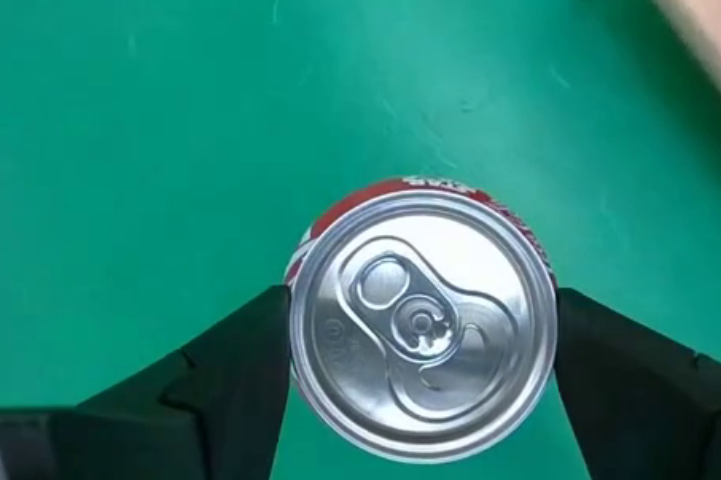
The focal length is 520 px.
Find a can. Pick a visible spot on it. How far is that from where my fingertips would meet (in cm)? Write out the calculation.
Where the fingertips would meet: pixel (422, 310), depth ≈ 10.9 cm
Can: pixel (422, 280), depth ≈ 10.0 cm
Ahead = object depth - fingertip depth = 10.0 - 10.9 = -0.9 cm
Right of the fingertips ≈ -0.1 cm
Down from the fingertips ≈ -0.7 cm
Distance = sqrt(ahead^2 + right^2 + down^2) = sqrt((-0.9)^2 + (-0.1)^2 + (-0.7)^2) = 1.1 cm
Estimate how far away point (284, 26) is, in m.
0.273
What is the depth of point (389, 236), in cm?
10.1
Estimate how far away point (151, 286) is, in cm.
27.0
